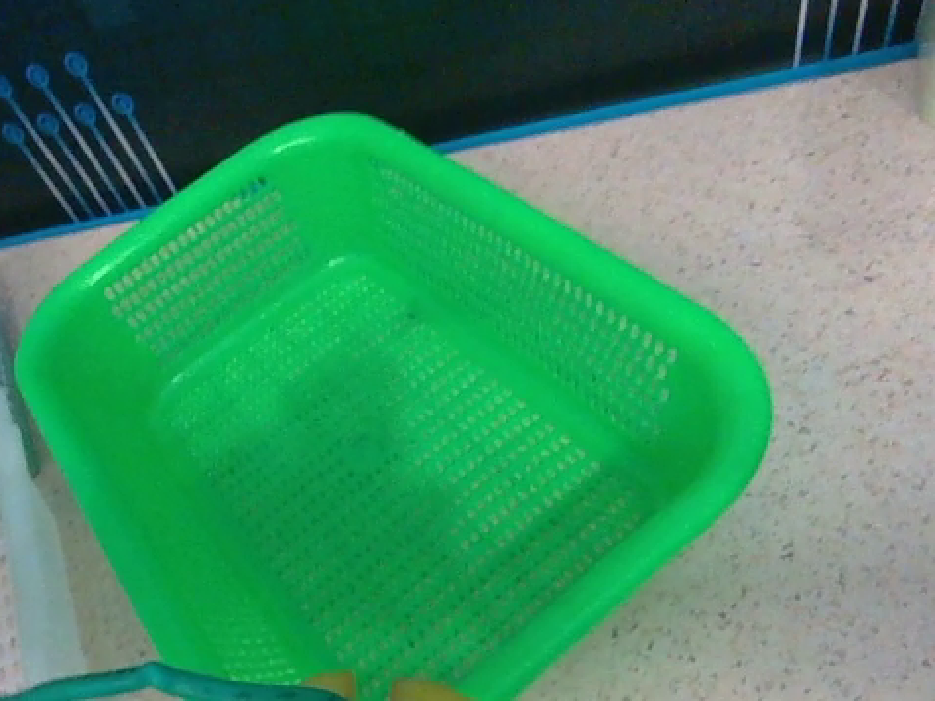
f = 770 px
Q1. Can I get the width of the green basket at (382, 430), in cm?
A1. 26.3

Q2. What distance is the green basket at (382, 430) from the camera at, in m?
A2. 0.458

